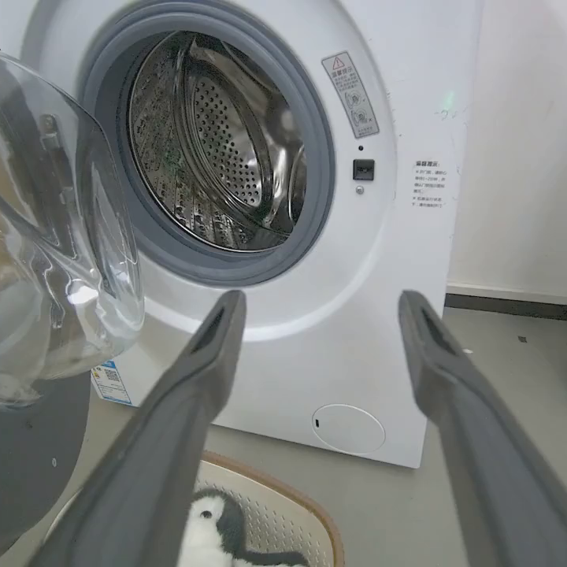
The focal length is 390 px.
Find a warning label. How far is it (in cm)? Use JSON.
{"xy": [339, 68], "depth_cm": 36.7}
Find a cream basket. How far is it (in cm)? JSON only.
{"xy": [290, 526], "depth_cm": 45.4}
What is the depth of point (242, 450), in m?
0.663
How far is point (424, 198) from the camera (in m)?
0.384
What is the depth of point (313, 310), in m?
0.510
